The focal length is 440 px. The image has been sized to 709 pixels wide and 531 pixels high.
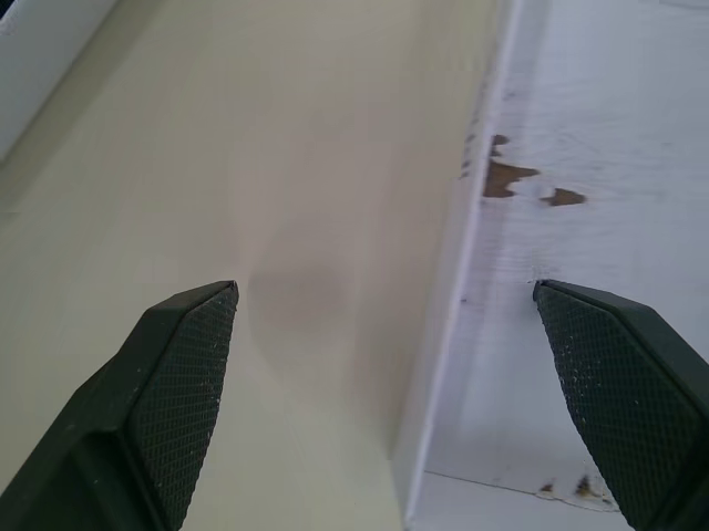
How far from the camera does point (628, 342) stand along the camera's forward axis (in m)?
0.071

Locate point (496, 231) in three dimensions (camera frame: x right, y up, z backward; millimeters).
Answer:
(36, 8, -106)

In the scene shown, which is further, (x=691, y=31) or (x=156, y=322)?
(x=691, y=31)

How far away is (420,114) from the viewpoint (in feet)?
0.388

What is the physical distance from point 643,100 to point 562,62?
2.3 centimetres

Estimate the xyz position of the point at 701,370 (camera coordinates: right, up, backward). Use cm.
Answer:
(5.1, -1.5, -6.3)

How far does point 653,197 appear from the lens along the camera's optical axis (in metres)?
0.109

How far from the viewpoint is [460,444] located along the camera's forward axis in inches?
4.05

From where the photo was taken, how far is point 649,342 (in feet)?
0.225

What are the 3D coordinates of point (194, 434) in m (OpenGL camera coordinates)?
(-0.025, -0.028, -0.072)

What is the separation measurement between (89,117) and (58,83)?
0.012 meters

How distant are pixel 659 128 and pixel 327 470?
0.400ft

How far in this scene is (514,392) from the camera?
0.339 feet

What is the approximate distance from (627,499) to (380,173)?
0.280 feet

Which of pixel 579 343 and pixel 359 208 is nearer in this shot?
pixel 579 343

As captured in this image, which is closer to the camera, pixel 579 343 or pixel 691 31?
pixel 579 343

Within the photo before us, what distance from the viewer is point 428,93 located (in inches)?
4.67

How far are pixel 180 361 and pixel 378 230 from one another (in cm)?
6.2

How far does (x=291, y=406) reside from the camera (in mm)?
110

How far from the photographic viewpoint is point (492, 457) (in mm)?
103

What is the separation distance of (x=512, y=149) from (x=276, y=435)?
3.64 inches
